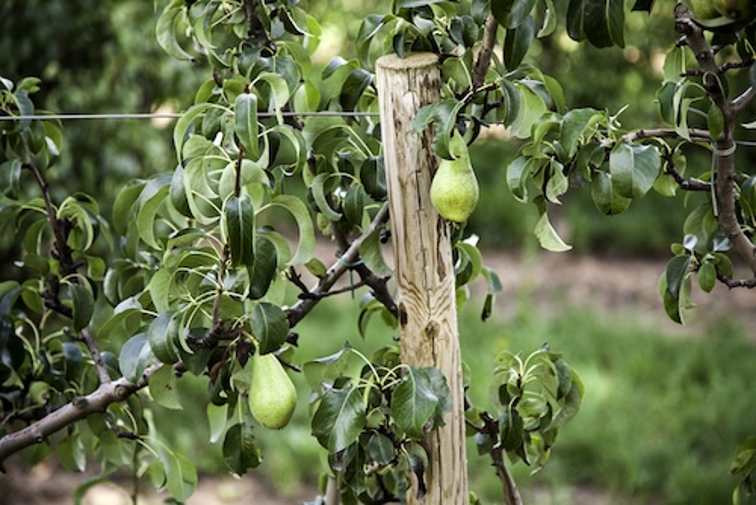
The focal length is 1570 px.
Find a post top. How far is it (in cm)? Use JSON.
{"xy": [407, 61], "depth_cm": 174.9}
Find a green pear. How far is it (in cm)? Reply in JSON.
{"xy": [455, 183], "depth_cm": 167.8}
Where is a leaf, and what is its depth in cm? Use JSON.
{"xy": [239, 230], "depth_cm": 162.8}
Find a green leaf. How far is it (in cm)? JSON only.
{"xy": [150, 209], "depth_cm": 177.5}
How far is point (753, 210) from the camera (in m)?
1.833
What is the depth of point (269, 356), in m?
1.731
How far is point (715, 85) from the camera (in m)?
1.666
